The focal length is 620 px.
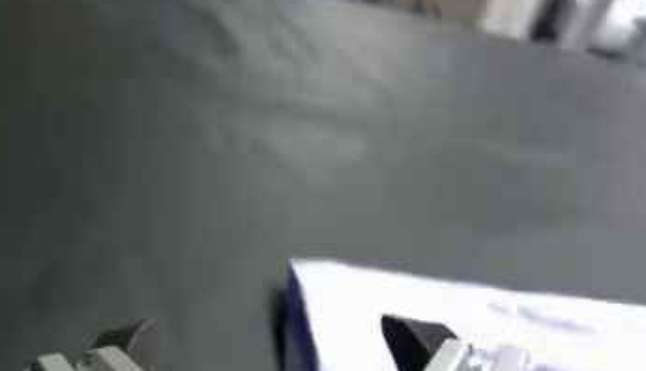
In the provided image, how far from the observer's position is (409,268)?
1.098ft

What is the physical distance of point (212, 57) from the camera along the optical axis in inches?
17.53

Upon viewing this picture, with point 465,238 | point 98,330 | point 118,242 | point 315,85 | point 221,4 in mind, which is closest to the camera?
point 98,330

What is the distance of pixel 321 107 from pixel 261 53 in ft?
0.242

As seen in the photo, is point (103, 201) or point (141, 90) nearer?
point (103, 201)

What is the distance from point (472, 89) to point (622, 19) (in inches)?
103.92

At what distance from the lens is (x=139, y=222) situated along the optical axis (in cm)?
30.4

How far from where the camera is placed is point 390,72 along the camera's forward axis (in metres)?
0.498

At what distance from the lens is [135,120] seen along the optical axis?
1.195 ft

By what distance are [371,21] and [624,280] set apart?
0.300 metres

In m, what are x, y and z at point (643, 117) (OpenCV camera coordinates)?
(0.268, -0.058, 0.555)

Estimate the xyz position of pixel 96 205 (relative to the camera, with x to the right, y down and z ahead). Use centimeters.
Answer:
(-11.6, 1.0, 30.3)

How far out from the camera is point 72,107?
356 mm

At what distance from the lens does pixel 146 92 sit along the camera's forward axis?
389 millimetres

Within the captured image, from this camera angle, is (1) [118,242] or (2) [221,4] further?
(2) [221,4]

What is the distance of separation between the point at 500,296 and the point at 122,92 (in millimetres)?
253

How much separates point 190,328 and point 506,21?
1.247m

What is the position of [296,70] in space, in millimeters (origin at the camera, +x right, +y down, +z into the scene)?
(-21, -86, 463)

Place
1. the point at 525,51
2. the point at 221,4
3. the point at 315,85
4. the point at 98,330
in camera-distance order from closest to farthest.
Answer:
1. the point at 98,330
2. the point at 315,85
3. the point at 221,4
4. the point at 525,51

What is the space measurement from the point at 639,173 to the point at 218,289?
34.5cm

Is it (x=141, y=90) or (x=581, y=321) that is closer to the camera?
(x=581, y=321)

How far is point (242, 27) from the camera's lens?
1.614 ft

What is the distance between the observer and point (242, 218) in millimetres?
326
